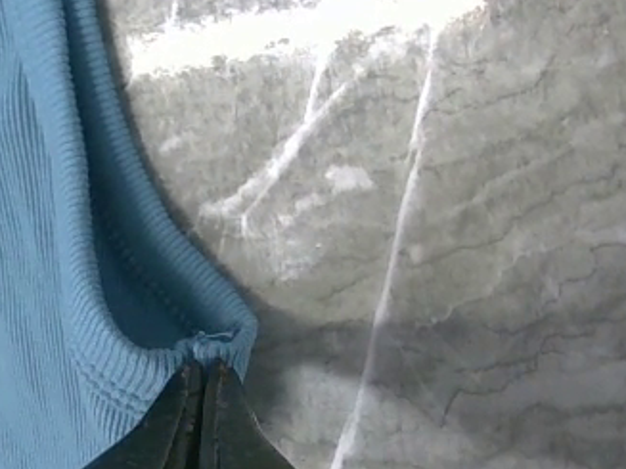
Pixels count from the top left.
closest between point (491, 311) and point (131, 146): point (491, 311)
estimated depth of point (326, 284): 6.0 in
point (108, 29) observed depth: 6.2 in
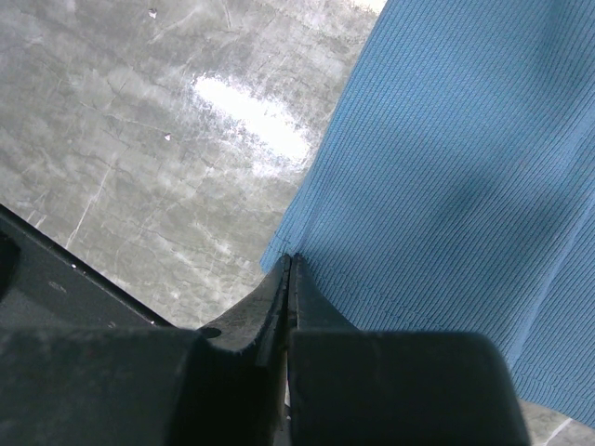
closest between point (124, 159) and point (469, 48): point (469, 48)
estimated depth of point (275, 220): 5.9 in
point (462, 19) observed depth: 4.5 in
